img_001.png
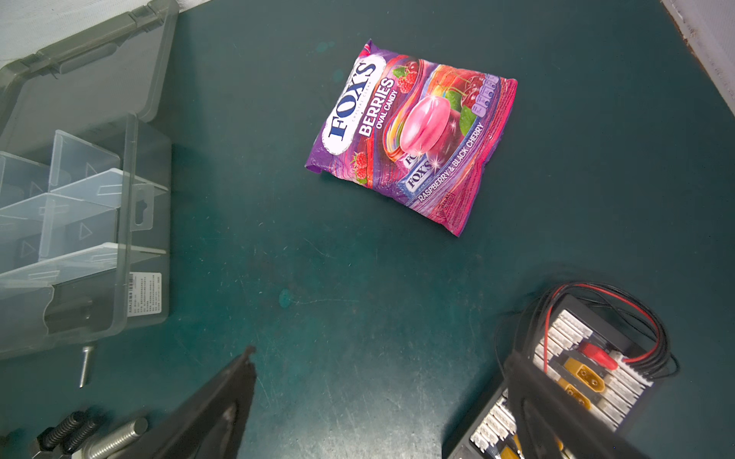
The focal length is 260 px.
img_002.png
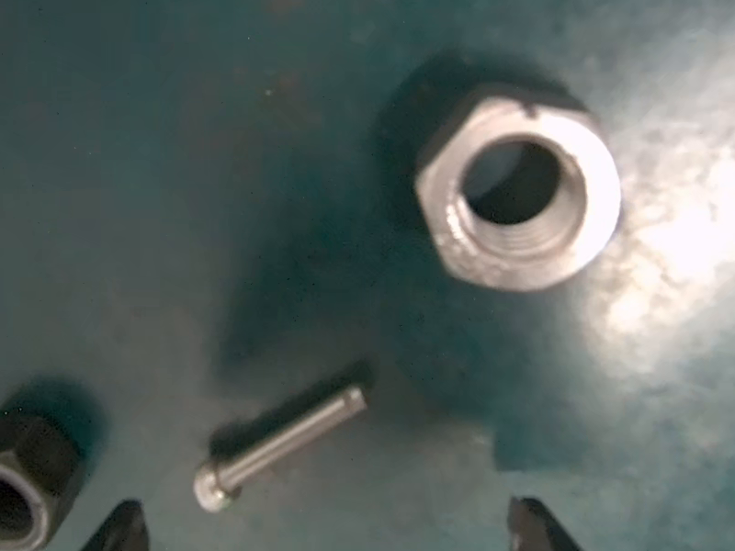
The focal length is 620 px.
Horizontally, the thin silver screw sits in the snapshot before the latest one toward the left.
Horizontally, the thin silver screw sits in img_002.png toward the left.
